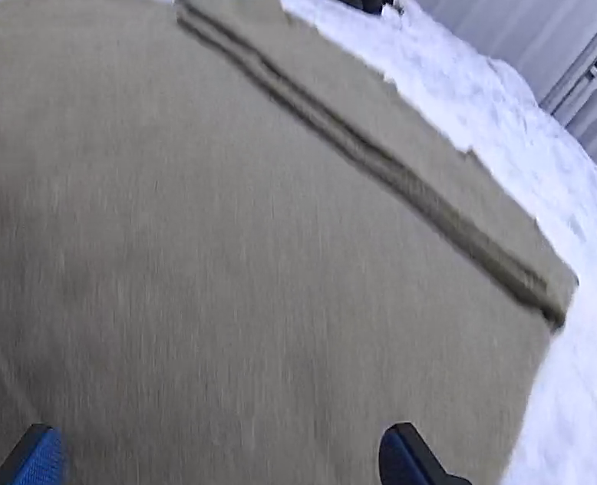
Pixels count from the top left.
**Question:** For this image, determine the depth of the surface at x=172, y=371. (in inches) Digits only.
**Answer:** 5

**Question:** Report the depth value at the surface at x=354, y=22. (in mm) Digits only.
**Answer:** 739

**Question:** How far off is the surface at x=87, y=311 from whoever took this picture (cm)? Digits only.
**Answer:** 13

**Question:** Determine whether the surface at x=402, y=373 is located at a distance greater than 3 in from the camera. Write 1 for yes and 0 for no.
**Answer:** 1

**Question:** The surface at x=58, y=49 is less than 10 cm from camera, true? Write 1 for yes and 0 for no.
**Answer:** 0

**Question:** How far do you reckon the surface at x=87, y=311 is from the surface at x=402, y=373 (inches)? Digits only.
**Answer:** 5

